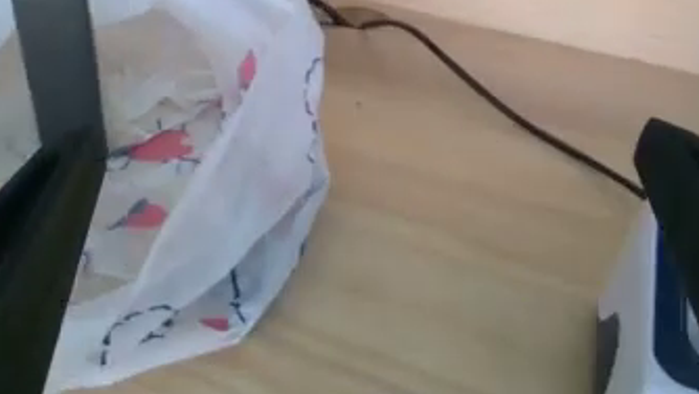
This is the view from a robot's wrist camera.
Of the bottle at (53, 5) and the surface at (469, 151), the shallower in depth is the bottle at (53, 5).
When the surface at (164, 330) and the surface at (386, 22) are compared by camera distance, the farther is the surface at (386, 22).
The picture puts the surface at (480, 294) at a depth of 34.7 cm.
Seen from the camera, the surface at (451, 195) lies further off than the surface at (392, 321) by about 8.1 cm.
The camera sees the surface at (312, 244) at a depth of 35.3 cm.
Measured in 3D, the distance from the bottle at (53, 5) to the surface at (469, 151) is 25.8 cm.
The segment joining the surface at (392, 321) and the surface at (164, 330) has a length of 10.8 cm.
